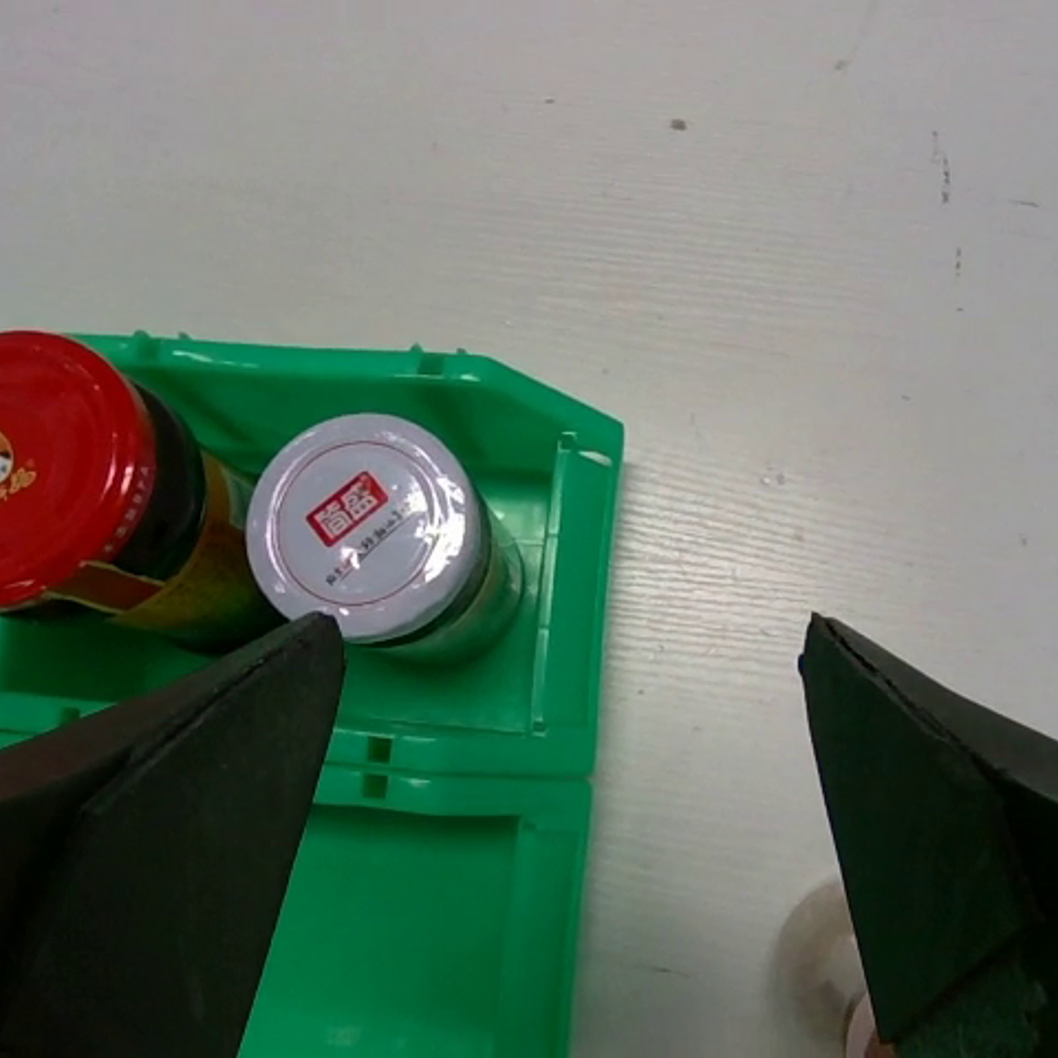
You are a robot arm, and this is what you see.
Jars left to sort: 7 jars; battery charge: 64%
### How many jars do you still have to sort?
7 jars

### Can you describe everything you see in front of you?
I'm looking down at a pale, lightly scuffed surface with a green plastic container on the left, holding two jars with screw-on lids. My two dark gripper fingers reach in from the lower left and lower right. Near the bottom right, something pale and partly see-through is mostly hidden behind one finger.

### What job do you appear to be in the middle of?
Seemingly placing jars in or taking them from a container.

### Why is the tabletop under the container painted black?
It isn't black; it's a whitish colour.

### In this picture, how far from the camera is the silver lid near column 369, row 530, in centimetres? Format: JSON
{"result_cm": 22.5}

### From this photo, how wide is the silver lid near column 369, row 530, in centimetres? Format: JSON
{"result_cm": 6.1}

